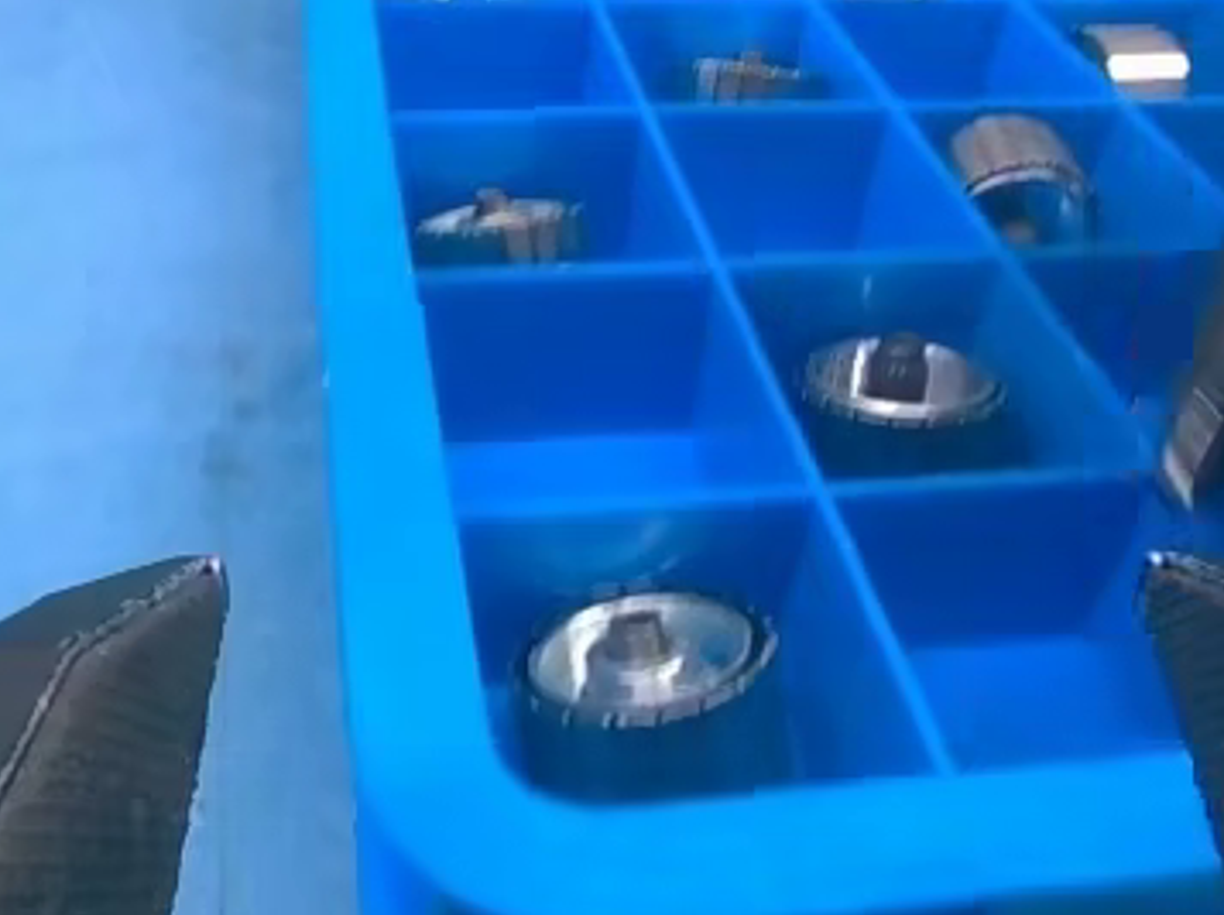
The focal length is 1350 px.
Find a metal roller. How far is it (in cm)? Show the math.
Pixel: (653, 700)
Opposite edges: (523, 708), (775, 683)
Apparent span = √((775 − 523)² + (708 − 683)²) = 253 px
Actual span ≈ 3.3 cm
Depth = focal length × actual span / apparent span = 1350 × 3.3 / 253 = 17.6 cm
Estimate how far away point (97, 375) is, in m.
0.252
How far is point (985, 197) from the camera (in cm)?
27.2
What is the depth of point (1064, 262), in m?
0.242
